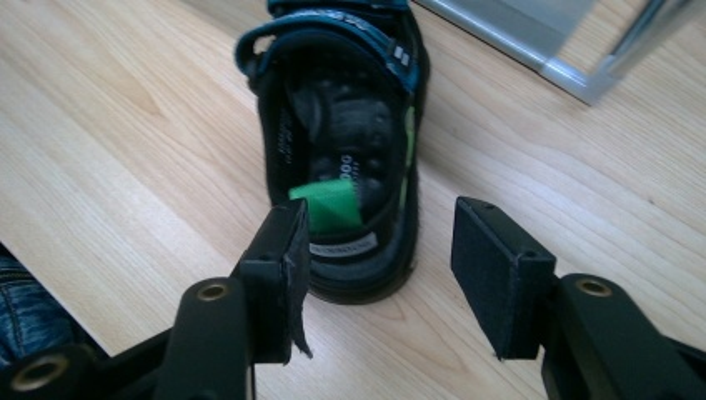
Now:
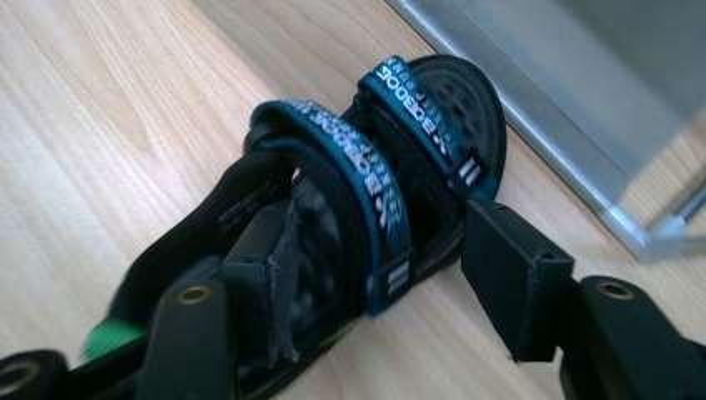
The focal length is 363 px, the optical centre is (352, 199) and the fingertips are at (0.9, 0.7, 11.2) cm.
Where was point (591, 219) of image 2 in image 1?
[536, 78]
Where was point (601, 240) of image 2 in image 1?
[549, 95]
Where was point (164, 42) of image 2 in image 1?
[153, 29]
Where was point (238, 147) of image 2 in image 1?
[230, 95]
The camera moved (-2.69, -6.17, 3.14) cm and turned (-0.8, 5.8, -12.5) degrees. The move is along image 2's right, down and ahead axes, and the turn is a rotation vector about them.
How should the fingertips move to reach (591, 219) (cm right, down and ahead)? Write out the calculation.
In image 1: (536, 78)
Lens distortion: small
With the camera's turn undone = (536, 78) rotated by (0.8, -5.8, 12.5) degrees = (514, 115)
Disparity in y = 115 − 219 = -104 px
Pixels from centre = 115 − 199 = -84 px
Depth = (focal length × move down − pixels from centre × move ahead) / disparity = (363 × (-6.17) − (-84) × 3.14) / (-104) = (-2239.71 − (-263.76)) / (-104) = -1975.95 / (-104) = 19.0 cm
Right of the camera ≈ 12.7 cm
Down from the camera ≈ 1.0 cm
Offset = (right, down, depth) − fingertips = (12.7, 1.0, 19.0) − (0.9, 0.7, 11.2) = (11.8, 0.3, 7.8) cm
If I closed now, would that point be between the fingertips? no
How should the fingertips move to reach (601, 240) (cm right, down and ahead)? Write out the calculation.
In image 1: (549, 95)
Lens distortion: small
With the camera's turn undone = (549, 95) rotated by (0.8, -5.8, 12.5) degrees = (522, 134)
Disparity in y = 134 − 240 = -106 px
Pixels from centre = 134 − 199 = -65 px
Depth = (focal length × move down − pixels from centre × move ahead) / disparity = (363 × (-6.17) − (-65) × 3.14) / (-106) = (-2239.71 − (-204.1)) / (-106) = -2035.61 / (-106) = 19.2 cm
Right of the camera = (x − centre x) × depth / focal length = (601 − 352) × 19.2 / 363 = 13.2 cm
Down from the camera = (y − centre y) × depth / focal length = (240 − 199) × 19.2 / 363 = 2.2 cm
Offset = (right, down, depth) − fingertips = (13.2, 2.2, 19.2) − (0.9, 0.7, 11.2) = (12.3, 1.5, 8.0) cm
If I closed now, would that point be between the fingertips? no
